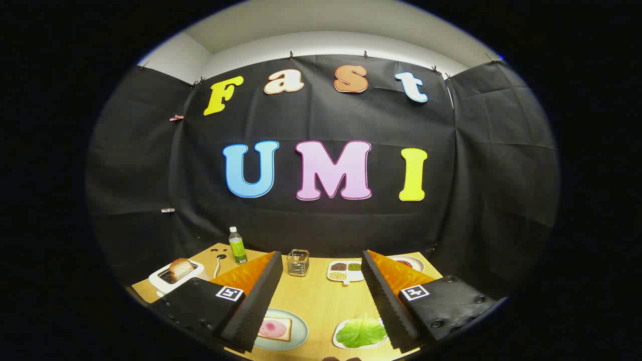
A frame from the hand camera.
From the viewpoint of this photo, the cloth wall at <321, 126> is 0.767 m away.
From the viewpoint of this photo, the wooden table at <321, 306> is 0.389 m away.
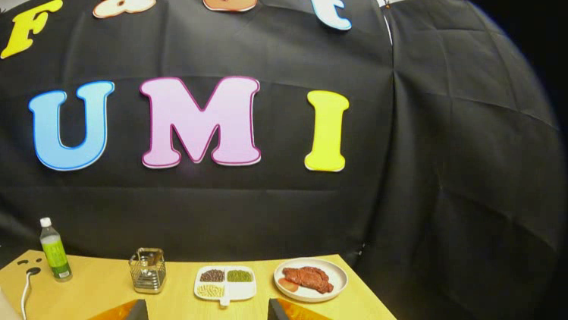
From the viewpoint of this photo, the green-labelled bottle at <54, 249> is 0.395 m away.
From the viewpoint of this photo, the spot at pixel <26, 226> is 0.504 m away.
